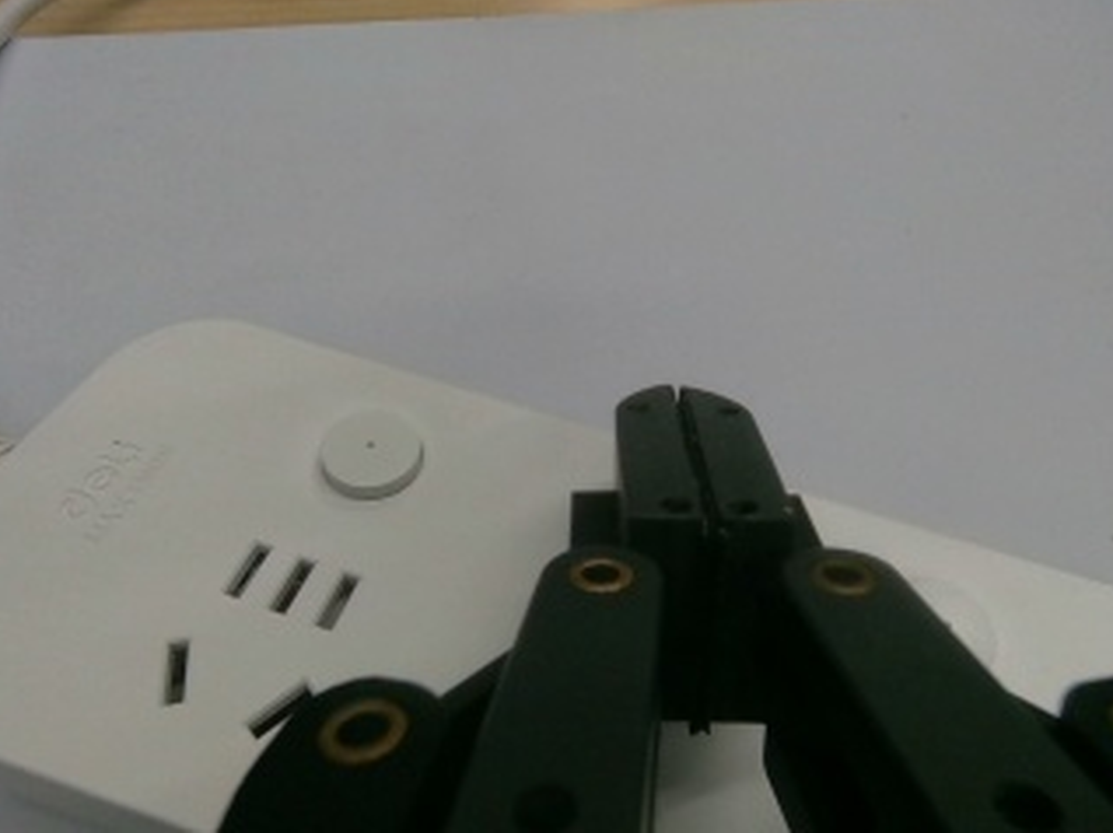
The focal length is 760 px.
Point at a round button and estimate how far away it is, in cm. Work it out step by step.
Position in the image: (372, 446)
Opposite edges: (339, 488), (403, 424)
Span in the image = √((403 − 339)² + (488 − 424)²) = 91 px
Physical span ≈ 1.3 cm
Depth = focal length × physical span ÷ span in the image = 760 × 1.3 ÷ 91 = 10.9 cm
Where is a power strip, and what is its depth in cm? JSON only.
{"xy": [267, 526], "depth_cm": 10.2}
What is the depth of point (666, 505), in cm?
8.0
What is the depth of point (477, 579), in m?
0.10
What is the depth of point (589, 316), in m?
0.18
